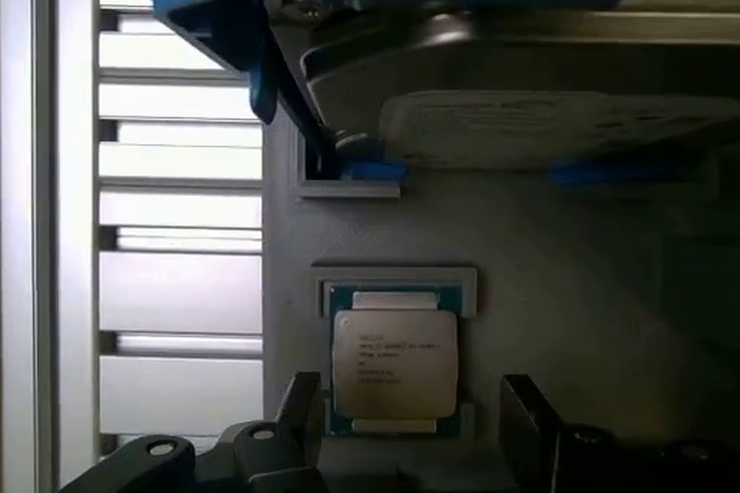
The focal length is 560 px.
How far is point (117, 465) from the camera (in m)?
0.09
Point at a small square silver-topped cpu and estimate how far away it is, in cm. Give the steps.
Pixel: (393, 356)
Edges: (333, 365), (457, 365)
Size in pixels = 457 - 333 = 124 px
Real size ≈ 4.1 cm
Distance = focal length * real size / size in pixels = 560 * 4.1 / 124 = 18.5 cm
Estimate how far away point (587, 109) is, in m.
0.09
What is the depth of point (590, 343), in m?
0.20
